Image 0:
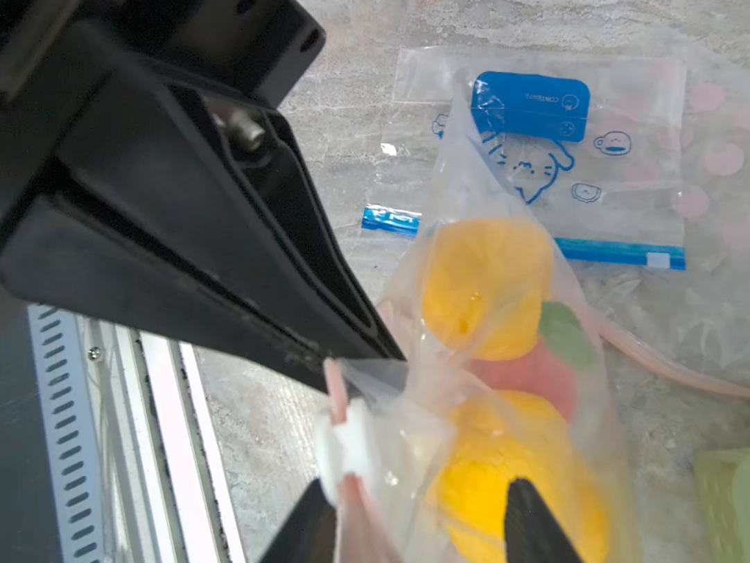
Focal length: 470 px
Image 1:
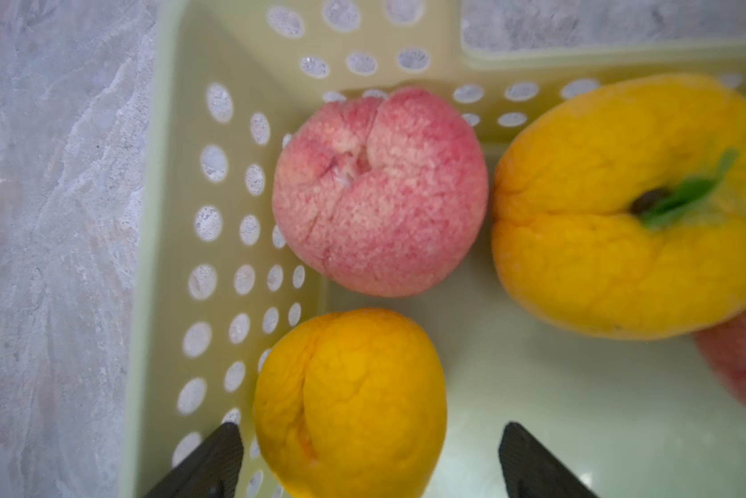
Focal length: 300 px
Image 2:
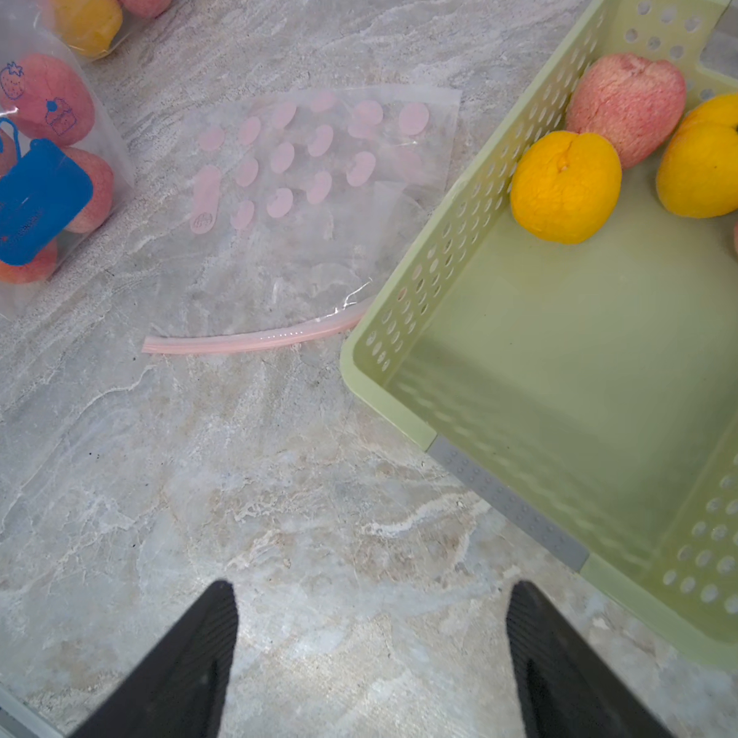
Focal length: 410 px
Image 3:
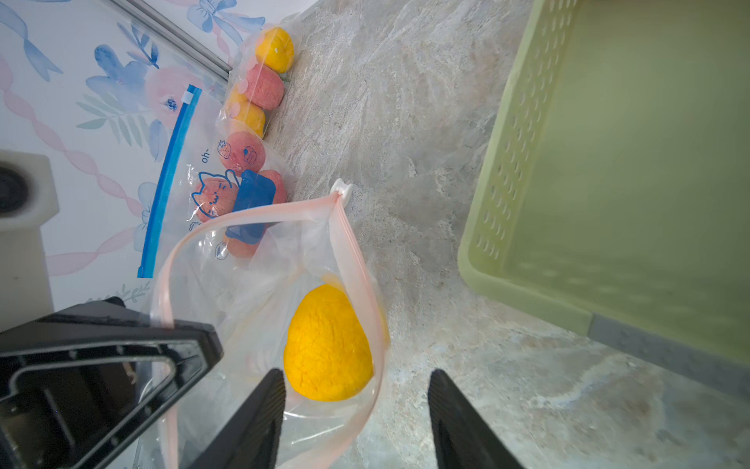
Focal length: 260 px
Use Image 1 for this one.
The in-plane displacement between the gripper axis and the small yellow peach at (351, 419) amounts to 7mm left and 16mm up.
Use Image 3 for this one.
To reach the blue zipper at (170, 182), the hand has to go left.
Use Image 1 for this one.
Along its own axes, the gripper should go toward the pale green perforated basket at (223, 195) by 44mm left and 66mm up.
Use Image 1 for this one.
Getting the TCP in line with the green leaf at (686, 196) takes 66mm right and 72mm up.
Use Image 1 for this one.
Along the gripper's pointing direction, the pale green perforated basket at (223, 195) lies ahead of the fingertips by 24mm.
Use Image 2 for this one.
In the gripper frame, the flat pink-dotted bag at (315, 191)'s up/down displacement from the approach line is 57mm up.
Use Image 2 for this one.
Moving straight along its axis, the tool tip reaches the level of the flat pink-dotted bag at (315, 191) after 312mm.
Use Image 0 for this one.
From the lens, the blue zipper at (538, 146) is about 375mm away.
